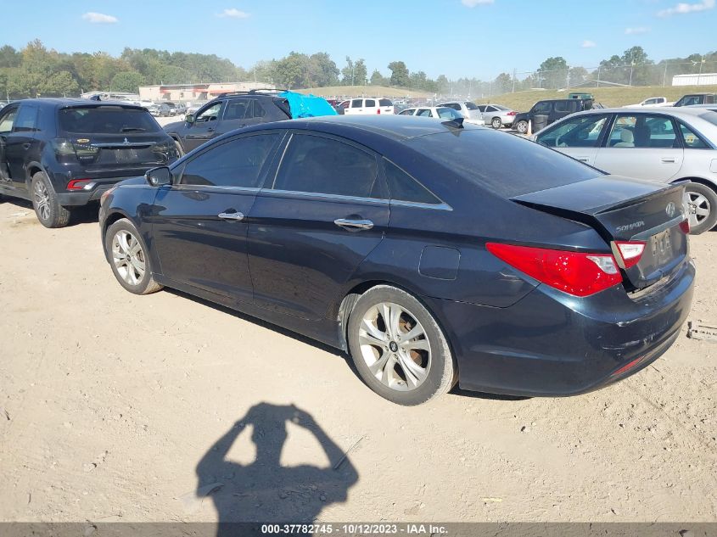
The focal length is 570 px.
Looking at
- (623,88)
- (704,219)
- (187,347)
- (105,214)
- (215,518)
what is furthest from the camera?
(623,88)

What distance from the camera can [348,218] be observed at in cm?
342

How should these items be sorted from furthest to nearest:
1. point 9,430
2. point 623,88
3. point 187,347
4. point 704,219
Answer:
point 623,88
point 704,219
point 187,347
point 9,430

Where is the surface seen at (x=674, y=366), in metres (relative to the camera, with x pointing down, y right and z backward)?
(0.65, 2.11, -3.78)

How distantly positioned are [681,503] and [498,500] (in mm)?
814

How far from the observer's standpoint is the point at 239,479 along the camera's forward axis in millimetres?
2828

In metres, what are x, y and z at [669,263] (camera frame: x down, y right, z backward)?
(-0.03, 1.72, -3.13)

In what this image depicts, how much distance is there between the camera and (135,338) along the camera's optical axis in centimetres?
448

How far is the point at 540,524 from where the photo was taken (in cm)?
248

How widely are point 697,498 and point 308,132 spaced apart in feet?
9.97

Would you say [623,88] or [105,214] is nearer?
[105,214]

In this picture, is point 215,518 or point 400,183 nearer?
point 215,518

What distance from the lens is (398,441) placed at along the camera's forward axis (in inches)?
122

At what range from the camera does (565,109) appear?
26859mm

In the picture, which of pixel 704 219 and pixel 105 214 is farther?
pixel 704 219

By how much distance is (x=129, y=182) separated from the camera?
536 cm

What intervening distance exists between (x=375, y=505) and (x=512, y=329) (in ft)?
3.49

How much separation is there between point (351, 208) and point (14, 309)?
3584 mm

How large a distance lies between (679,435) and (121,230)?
471cm

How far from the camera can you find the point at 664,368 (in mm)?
3758

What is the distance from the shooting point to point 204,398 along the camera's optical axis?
11.7 feet

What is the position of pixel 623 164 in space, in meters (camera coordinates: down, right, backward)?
(-1.34, 3.40, -7.29)

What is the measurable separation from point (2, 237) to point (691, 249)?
877 centimetres
